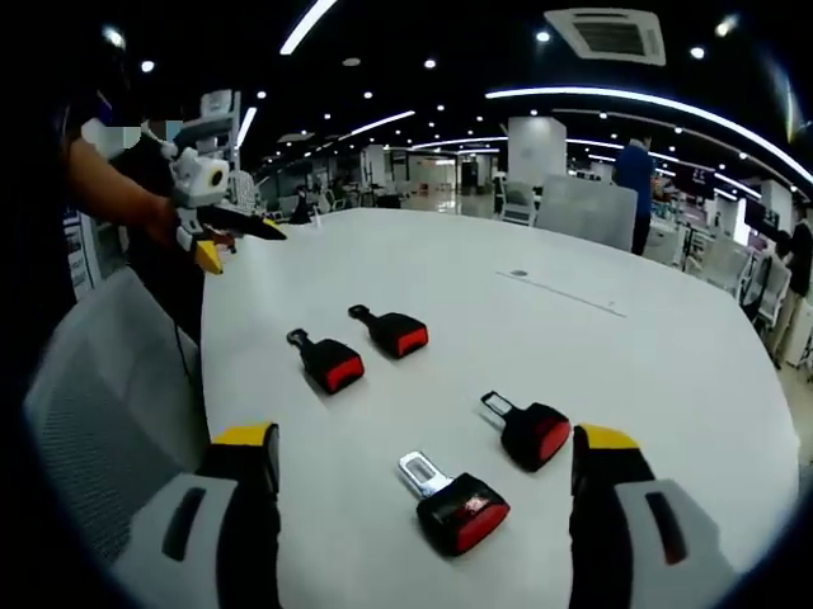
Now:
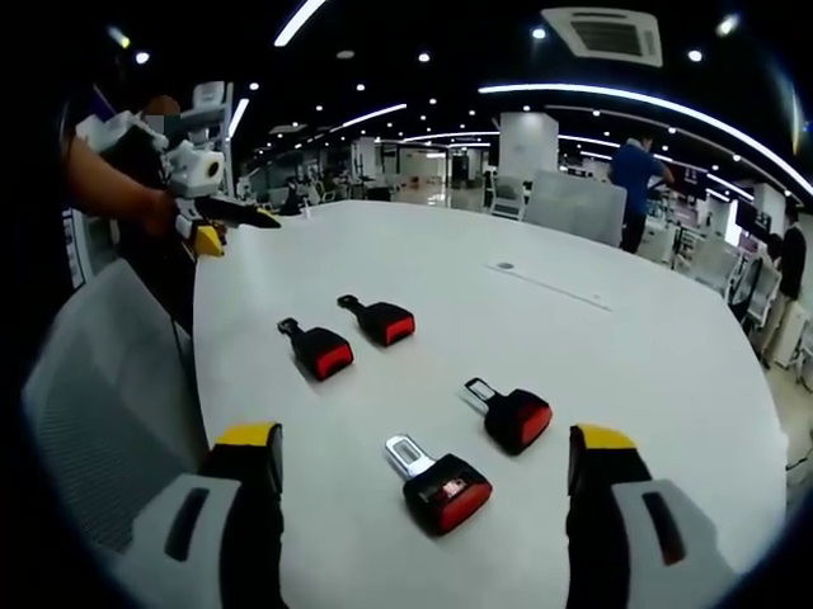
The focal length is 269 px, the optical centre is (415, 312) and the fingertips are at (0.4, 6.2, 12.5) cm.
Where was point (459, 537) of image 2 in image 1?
[474, 558]
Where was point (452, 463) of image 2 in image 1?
[469, 483]
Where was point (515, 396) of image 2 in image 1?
[533, 410]
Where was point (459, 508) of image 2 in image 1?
[475, 529]
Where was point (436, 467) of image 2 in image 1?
[451, 487]
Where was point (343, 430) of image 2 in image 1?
[354, 447]
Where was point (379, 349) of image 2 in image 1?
[391, 361]
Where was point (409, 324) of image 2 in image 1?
[422, 335]
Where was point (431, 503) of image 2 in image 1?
[447, 525]
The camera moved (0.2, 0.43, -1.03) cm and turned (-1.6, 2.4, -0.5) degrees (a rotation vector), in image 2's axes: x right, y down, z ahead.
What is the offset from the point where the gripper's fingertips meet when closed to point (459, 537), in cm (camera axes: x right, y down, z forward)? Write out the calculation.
Same point in image 1: (474, 558)
Lens distortion: too large to triangulate
Depth by eye ~ 13.4 cm
Right of the camera ~ 3.0 cm
Down from the camera ~ 15.4 cm
From the fingertips = (right, down, depth) - fingertips = (3.0, 15.4, 13.4) - (0.4, 6.2, 12.5) = (2.6, 9.2, 0.9) cm
Would closing now pinch that exact spot? no
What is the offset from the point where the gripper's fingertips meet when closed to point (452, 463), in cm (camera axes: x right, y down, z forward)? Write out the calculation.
Same point in image 1: (469, 483)
Lens distortion: too large to triangulate
Depth by eye ~ 16.3 cm
Right of the camera ~ 2.6 cm
Down from the camera ~ 10.4 cm
From the fingertips = (right, down, depth) - fingertips = (2.6, 10.4, 16.3) - (0.4, 6.2, 12.5) = (2.2, 4.2, 3.8) cm
Would closing now pinch that exact spot? no
